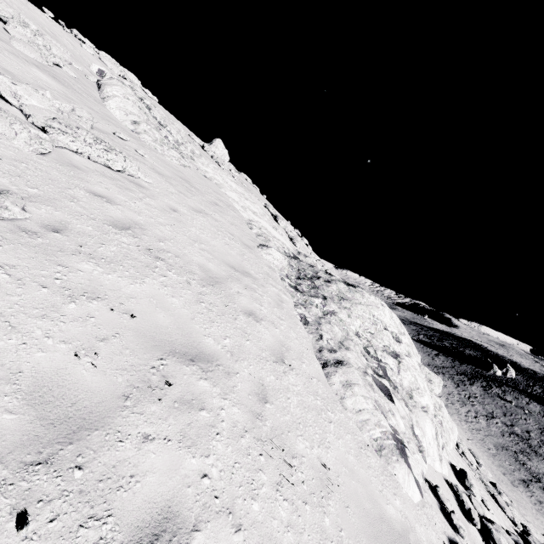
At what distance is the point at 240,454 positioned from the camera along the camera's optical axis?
3.38 meters

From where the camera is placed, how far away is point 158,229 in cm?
667

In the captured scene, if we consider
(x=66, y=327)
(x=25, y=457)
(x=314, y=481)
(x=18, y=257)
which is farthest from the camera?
(x=314, y=481)

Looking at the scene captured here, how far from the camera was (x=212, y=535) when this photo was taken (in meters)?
2.53

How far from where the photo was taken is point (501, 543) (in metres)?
7.14

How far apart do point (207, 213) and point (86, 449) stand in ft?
28.9

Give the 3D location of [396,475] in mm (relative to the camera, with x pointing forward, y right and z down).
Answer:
(5711, 2615, 4274)

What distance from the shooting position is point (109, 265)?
4445 mm

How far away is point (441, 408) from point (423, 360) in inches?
1951

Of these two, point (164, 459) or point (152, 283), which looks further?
point (152, 283)

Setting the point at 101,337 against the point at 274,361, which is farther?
the point at 274,361

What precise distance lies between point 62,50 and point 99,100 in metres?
3.45

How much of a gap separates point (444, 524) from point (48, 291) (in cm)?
880

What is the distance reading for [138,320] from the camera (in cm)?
392

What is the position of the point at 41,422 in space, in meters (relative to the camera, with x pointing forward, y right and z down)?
(2.33, -1.98, 1.29)

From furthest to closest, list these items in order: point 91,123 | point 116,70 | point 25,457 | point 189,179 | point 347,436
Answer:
point 116,70 > point 189,179 > point 91,123 > point 347,436 > point 25,457

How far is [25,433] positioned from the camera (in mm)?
2213

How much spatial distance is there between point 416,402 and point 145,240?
377 inches

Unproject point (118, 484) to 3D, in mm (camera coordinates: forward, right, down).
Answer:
(2338, -1319, 1823)

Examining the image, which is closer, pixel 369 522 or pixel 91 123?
pixel 369 522

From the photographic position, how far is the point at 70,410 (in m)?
2.54

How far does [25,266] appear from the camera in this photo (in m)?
3.43

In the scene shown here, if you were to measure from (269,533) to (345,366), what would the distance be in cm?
489
